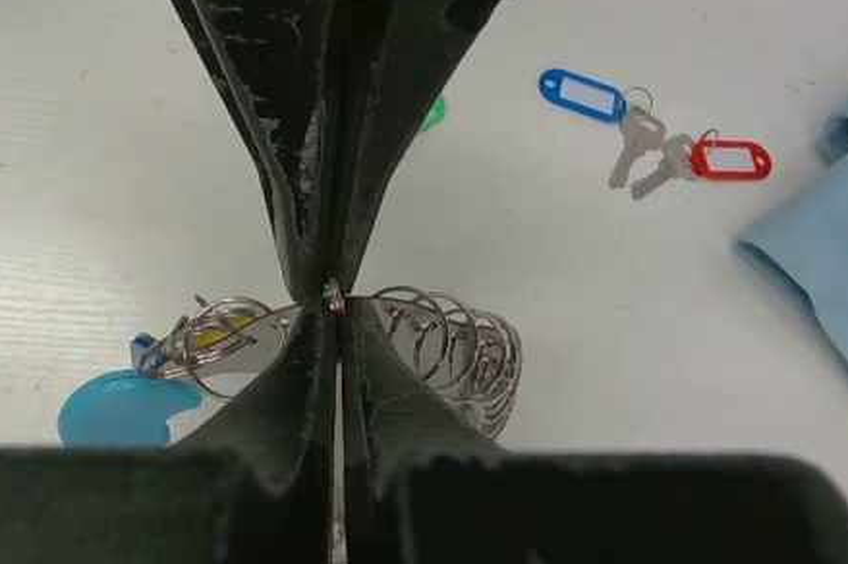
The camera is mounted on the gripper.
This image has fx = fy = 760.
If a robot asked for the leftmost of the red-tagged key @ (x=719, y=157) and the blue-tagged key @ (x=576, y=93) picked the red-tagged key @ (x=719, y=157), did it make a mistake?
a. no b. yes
b
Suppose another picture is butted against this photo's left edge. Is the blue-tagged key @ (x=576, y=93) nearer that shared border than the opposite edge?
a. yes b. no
b
